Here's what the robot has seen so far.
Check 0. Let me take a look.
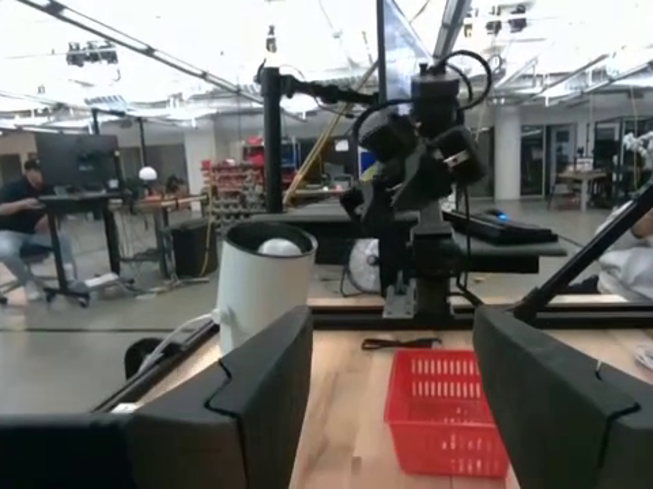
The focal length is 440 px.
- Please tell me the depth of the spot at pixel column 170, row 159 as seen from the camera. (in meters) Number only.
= 4.79
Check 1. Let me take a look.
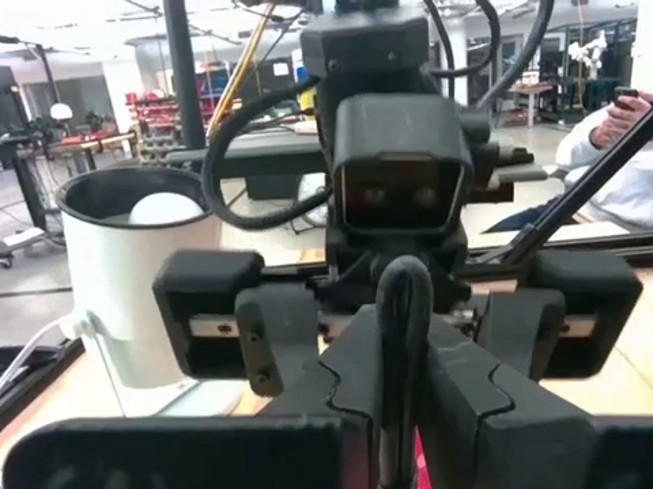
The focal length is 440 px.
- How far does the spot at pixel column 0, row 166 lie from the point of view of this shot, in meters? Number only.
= 3.60
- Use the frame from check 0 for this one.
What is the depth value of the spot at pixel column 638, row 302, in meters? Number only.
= 0.68
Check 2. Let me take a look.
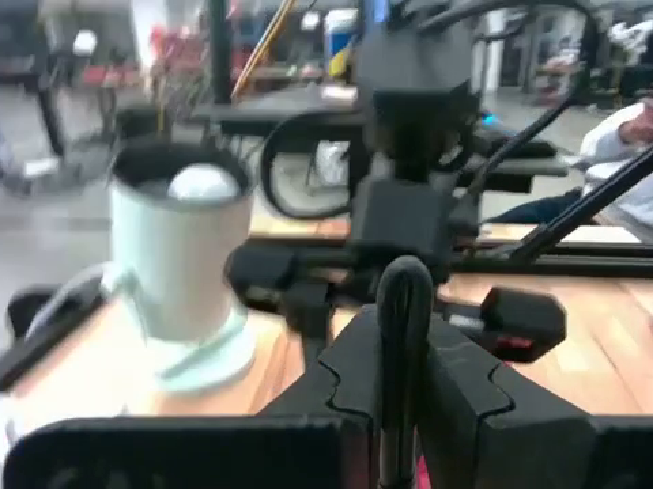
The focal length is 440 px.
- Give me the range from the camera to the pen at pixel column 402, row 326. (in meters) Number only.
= 0.08
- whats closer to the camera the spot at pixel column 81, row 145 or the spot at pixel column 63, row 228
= spot at pixel column 63, row 228
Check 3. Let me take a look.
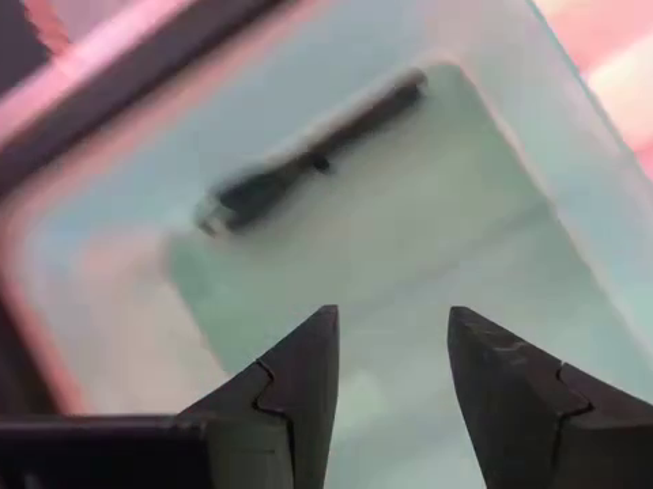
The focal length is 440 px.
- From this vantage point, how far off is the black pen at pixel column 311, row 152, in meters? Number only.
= 0.19
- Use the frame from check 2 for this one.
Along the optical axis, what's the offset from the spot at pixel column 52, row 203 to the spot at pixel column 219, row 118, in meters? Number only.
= -2.45
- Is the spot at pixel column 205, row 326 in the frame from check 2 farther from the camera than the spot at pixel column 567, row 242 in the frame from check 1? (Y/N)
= N
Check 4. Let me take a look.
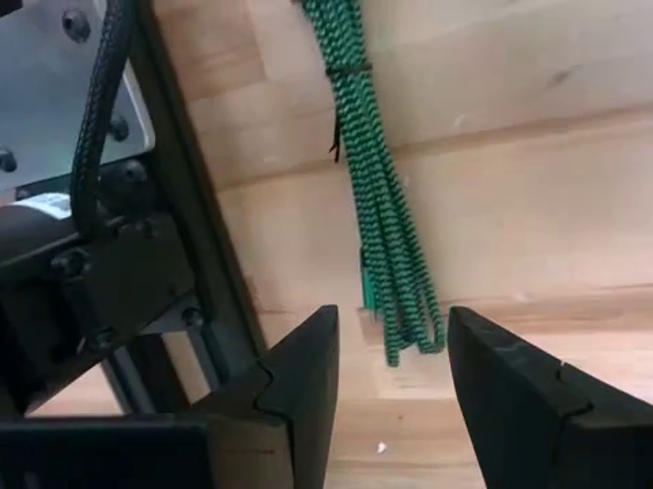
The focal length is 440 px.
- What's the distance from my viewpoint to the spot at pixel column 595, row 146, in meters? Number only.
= 0.12
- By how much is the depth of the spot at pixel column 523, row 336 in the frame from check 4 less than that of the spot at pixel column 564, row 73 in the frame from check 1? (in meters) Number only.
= 4.03
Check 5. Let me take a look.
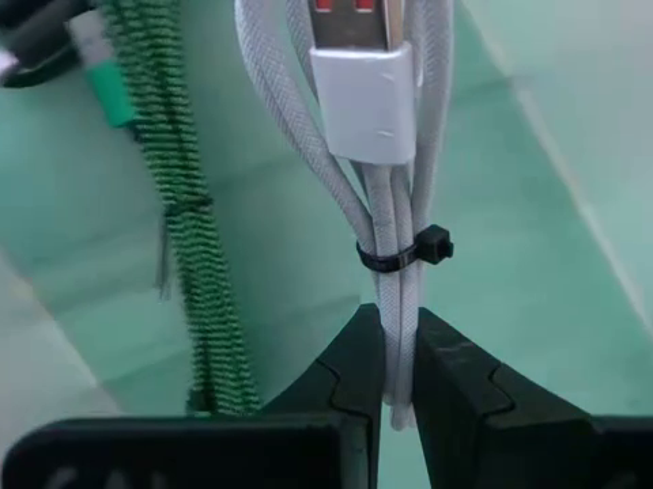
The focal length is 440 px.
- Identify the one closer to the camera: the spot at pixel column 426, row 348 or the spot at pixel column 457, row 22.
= spot at pixel column 426, row 348
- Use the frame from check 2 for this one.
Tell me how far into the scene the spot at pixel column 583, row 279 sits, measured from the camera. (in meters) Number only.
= 0.54
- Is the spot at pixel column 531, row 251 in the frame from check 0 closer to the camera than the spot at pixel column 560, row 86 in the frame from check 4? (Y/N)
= N
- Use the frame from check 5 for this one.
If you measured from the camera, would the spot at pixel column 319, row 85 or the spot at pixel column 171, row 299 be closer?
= spot at pixel column 319, row 85
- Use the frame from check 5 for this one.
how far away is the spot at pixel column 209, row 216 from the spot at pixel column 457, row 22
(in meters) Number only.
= 0.09
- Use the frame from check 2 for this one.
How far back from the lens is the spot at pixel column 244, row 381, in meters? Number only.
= 0.39
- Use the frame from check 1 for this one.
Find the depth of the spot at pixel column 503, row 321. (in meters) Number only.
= 0.15
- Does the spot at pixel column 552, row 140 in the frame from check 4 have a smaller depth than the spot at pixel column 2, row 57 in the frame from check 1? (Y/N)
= Y
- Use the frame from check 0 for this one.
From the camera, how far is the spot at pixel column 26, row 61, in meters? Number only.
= 4.55
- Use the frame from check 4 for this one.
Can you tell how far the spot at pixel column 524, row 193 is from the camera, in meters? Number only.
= 0.13
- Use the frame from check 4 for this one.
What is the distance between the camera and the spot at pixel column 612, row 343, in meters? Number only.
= 0.14
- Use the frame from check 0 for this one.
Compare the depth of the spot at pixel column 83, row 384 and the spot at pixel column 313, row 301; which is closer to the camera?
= spot at pixel column 313, row 301
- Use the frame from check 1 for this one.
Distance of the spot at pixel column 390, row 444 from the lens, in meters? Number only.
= 0.09
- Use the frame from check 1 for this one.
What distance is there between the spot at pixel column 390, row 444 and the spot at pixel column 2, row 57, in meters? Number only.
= 5.04
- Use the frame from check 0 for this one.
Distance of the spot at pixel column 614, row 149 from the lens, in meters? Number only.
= 4.28
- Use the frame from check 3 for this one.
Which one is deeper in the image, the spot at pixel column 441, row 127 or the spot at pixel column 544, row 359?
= spot at pixel column 441, row 127
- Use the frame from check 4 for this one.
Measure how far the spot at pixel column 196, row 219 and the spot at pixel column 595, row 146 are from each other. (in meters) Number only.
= 0.13
